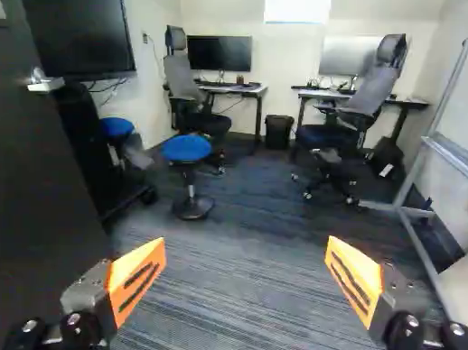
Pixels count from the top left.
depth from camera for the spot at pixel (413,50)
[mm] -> 2292 millimetres
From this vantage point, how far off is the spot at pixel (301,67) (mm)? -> 2707 millimetres
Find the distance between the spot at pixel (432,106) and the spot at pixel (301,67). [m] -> 1.426 metres
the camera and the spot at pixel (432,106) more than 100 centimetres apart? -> yes
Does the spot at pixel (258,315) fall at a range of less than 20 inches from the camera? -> no
